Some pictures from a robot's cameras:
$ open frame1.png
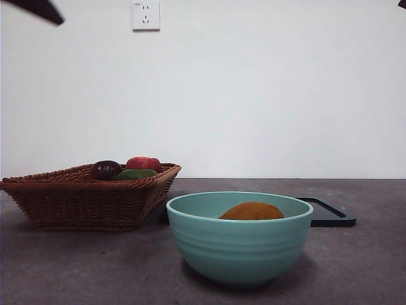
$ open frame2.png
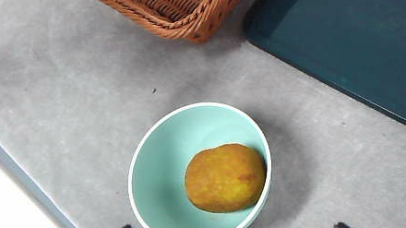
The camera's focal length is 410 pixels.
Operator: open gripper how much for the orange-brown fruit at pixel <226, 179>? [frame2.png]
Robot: 7 centimeters
